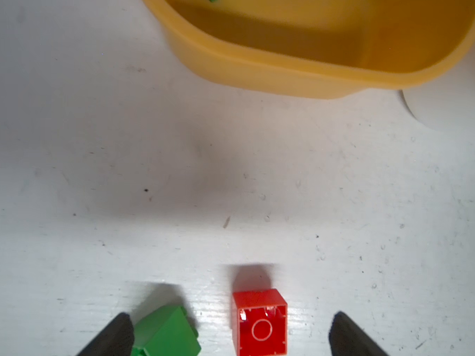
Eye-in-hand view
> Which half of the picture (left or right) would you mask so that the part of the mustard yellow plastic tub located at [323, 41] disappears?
right
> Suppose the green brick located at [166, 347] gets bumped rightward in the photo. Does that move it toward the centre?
yes
